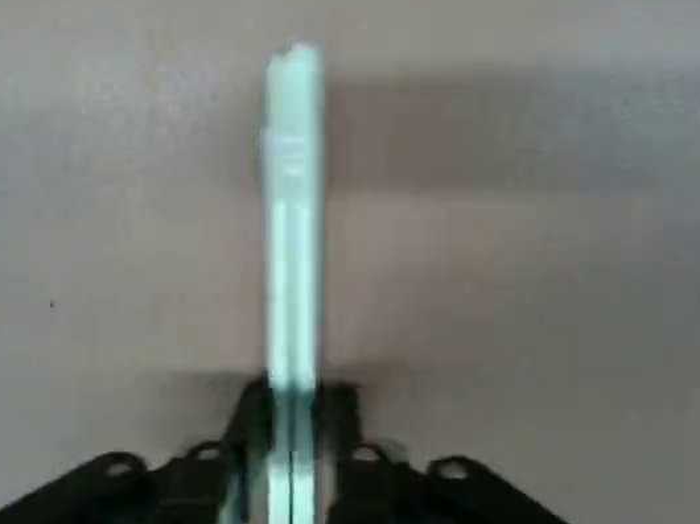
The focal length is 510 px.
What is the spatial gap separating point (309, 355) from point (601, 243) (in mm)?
87

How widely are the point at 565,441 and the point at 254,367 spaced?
0.320ft

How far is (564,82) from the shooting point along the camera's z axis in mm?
133

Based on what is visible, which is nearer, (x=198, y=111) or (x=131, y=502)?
(x=131, y=502)

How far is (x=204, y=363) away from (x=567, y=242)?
0.362 feet

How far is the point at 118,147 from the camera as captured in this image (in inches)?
5.38

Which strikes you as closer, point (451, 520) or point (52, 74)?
point (451, 520)

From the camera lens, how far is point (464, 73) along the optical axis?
13.2 cm

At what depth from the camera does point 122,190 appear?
0.14 m

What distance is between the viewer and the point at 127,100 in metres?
0.13

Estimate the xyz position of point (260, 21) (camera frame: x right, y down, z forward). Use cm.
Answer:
(-2.3, -6.2, 12.9)

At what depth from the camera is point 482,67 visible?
5.19 inches

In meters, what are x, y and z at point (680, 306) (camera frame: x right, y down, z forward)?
(0.094, 0.013, 0.149)

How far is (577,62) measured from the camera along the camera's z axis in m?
0.13

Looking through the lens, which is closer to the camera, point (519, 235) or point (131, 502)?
point (131, 502)

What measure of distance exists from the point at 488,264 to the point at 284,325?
6.0 centimetres

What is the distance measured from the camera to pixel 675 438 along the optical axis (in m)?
0.16

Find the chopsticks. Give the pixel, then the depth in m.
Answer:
(295, 215), 0.138 m
